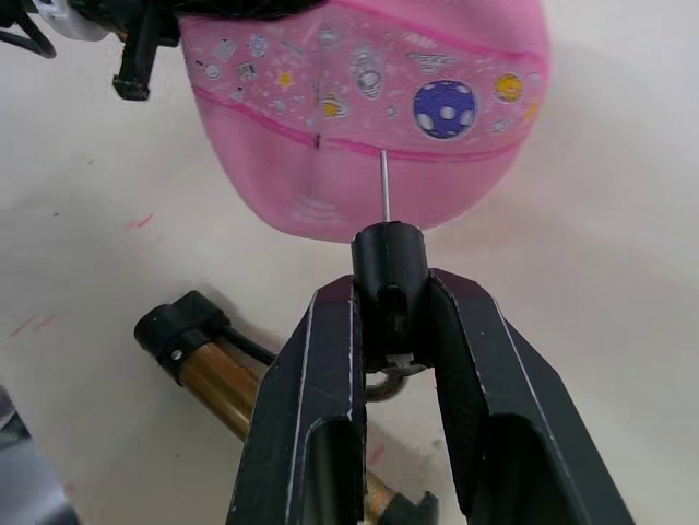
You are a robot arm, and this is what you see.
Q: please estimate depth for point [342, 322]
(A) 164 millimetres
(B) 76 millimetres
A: (B) 76 millimetres
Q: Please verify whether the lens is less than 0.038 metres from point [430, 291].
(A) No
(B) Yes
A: (A) No
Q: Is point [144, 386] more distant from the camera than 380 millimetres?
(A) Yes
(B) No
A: (B) No
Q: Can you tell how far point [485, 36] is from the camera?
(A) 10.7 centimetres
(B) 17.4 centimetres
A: (B) 17.4 centimetres
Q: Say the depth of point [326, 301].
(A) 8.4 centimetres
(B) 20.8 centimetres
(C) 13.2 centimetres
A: (A) 8.4 centimetres
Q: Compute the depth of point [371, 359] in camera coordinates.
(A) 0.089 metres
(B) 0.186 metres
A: (A) 0.089 metres
